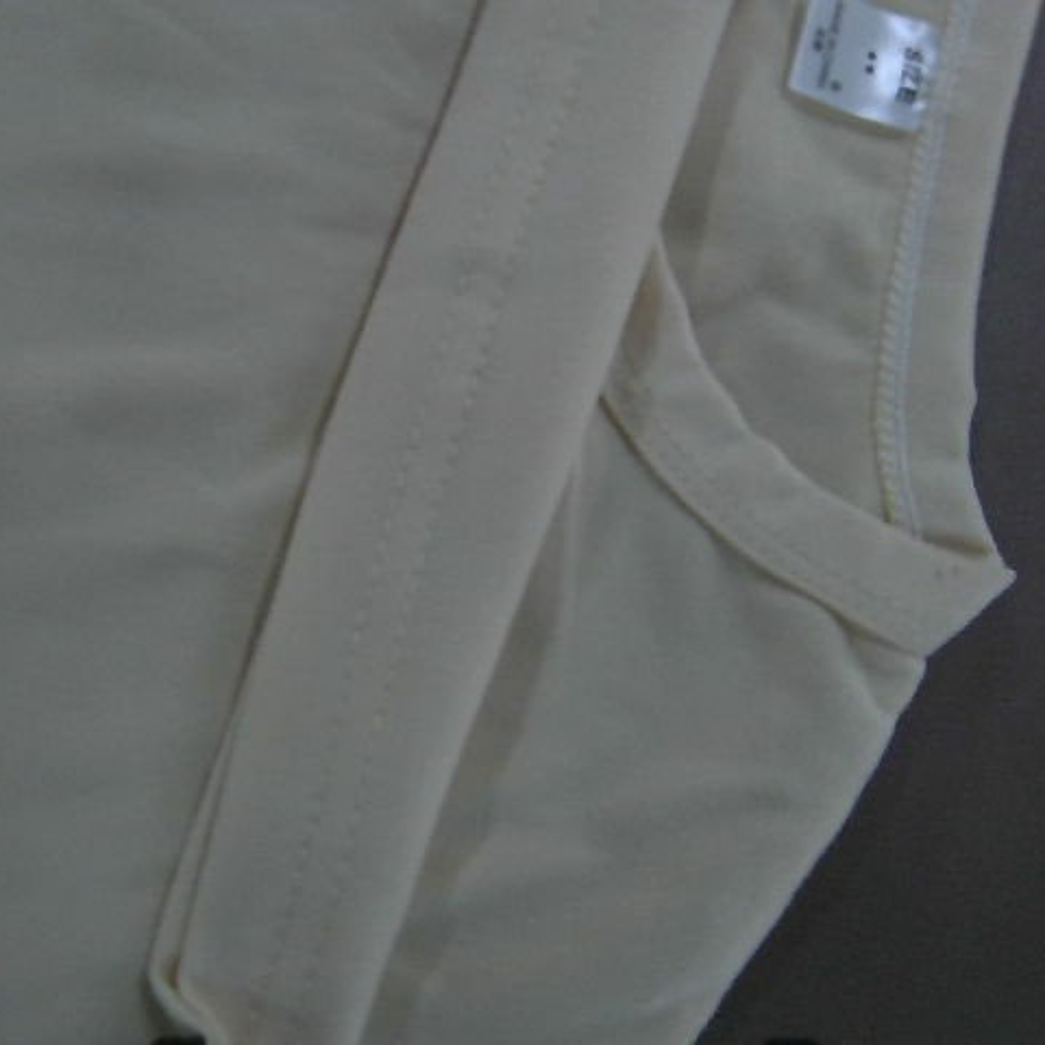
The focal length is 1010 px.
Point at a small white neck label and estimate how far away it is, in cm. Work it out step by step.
Pixel: (871, 64)
Edges: (797, 39), (930, 81)
Apparent size = √((930 − 797)² + (81 − 39)²) = 139 px
Real size ≈ 2.5 cm
Depth = focal length × real size / apparent size = 1010 × 2.5 / 139 = 18.2 cm
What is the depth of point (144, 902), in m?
0.151
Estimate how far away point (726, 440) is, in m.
0.165
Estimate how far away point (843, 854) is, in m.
0.164
